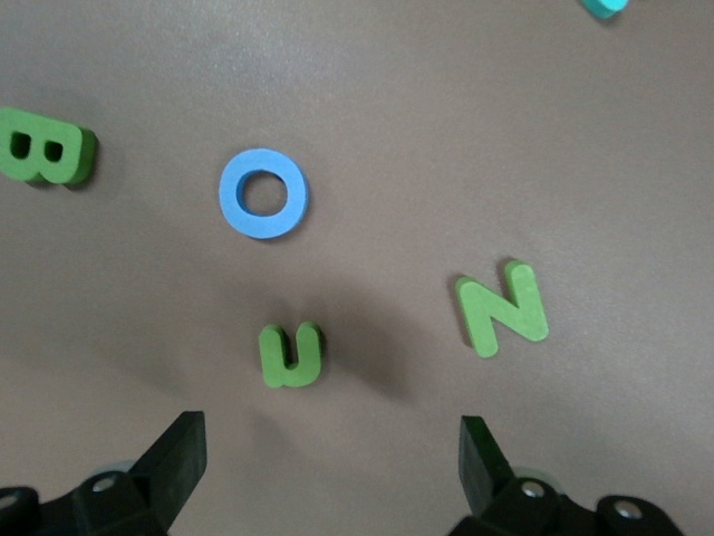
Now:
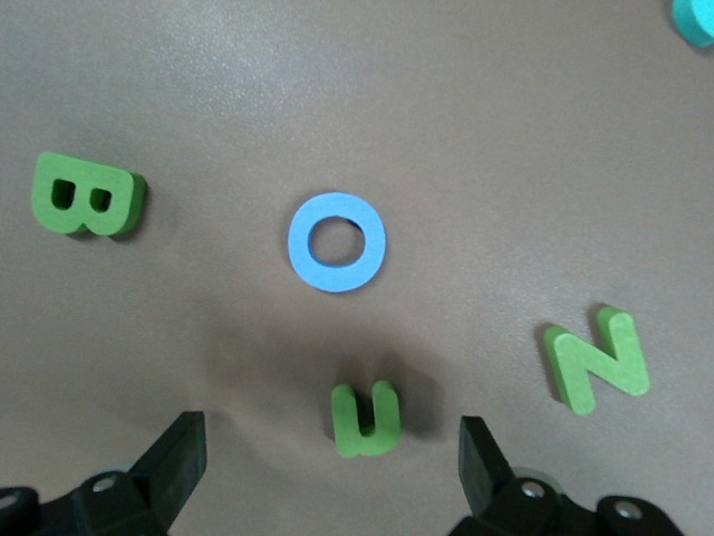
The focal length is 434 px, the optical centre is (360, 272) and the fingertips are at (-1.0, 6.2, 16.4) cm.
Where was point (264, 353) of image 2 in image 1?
[201, 293]
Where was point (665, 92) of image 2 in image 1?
[570, 60]
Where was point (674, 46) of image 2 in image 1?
[580, 19]
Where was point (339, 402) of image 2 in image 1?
[267, 340]
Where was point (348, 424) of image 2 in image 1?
[275, 359]
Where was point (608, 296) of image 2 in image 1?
[511, 248]
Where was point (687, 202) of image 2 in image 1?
[588, 163]
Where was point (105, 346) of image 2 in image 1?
[63, 284]
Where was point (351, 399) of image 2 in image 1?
[279, 337]
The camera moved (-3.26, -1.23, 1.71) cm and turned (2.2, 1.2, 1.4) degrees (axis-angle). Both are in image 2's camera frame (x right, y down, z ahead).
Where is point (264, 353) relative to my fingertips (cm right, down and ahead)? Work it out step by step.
Same point in image 1: (201, 293)
Lens distortion: small
Corrected for the turn = (201, 293) rotated by (-2.2, -1.2, -1.4) degrees = (191, 314)
Disparity in x = 191 - 264 = -73 px
Pixels from centre = 191 - 360 = -169 px
Depth = (focal length × move right - pixels from centre × move ahead) / disparity = (434 × (-3.26) - (-169) × 1.71) / (-73) = (-1414.84 - (-288.99)) / (-73) = -1125.85 / (-73) = 15.4 cm
Right of the camera = (x - centre x) × depth / focal length = (264 - 360) × 15.4 / 434 = -3.4 cm
Down from the camera = (y - centre y) × depth / focal length = (353 - 272) × 15.4 / 434 = 2.9 cm
From the fingertips = (right, down, depth) - fingertips = (-3.4, 2.9, 15.4) - (-1.0, 6.2, 16.4) = (-2.4, -3.3, -1.0) cm
Would closing now pinch that exact spot? no
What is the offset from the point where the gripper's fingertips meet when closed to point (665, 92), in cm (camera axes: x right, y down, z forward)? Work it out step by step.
Same point in image 1: (570, 60)
Lens distortion: small
Corrected for the turn = (570, 60) rotated by (-2.2, -1.2, -1.4) degrees = (550, 77)
Disparity in x = 550 - 665 = -115 px
Pixels from centre = 550 - 360 = 190 px
Depth = (focal length × move right - pixels from centre × move ahead) / disparity = (434 × (-3.26) - 190 × 1.71) / (-115) = (-1414.84 - 324.9) / (-115) = -1739.74 / (-115) = 15.1 cm
Right of the camera ≈ 10.7 cm
Down from the camera ≈ -6.4 cm
From the fingertips = (right, down, depth) - fingertips = (10.7, -6.4, 15.1) - (-1.0, 6.2, 16.4) = (11.7, -12.6, -1.3) cm
Would closing now pinch that exact spot? no
